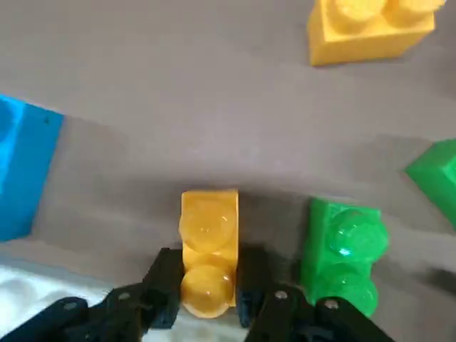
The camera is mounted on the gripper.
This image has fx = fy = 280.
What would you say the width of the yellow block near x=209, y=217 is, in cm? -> 2.5 cm
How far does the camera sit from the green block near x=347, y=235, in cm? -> 14.4 cm
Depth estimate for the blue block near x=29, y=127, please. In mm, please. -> 175 mm
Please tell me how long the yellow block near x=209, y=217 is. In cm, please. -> 5.6 cm
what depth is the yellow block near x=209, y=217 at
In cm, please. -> 12.4 cm
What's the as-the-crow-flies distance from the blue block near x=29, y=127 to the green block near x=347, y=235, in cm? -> 20.2 cm
